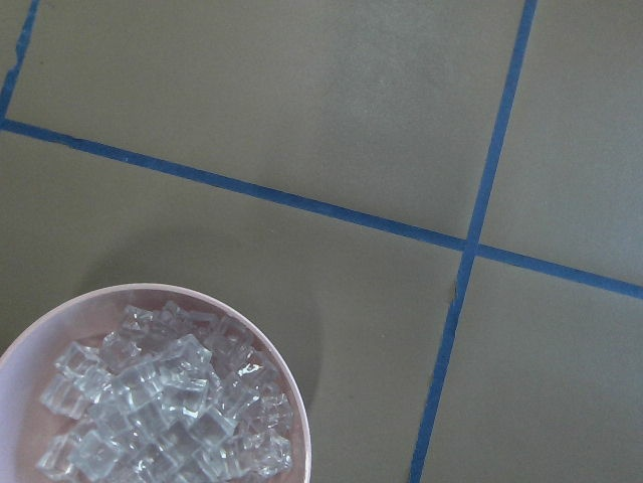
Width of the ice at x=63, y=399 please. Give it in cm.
Roughly 2.1 cm.

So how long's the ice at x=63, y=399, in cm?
Somewhere around 3.0 cm.

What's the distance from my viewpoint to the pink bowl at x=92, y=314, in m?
Depth: 0.306 m.

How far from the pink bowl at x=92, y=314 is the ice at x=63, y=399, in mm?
Roughly 68 mm in a straight line.

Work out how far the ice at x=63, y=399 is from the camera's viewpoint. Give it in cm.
It's roughly 32.0 cm from the lens.

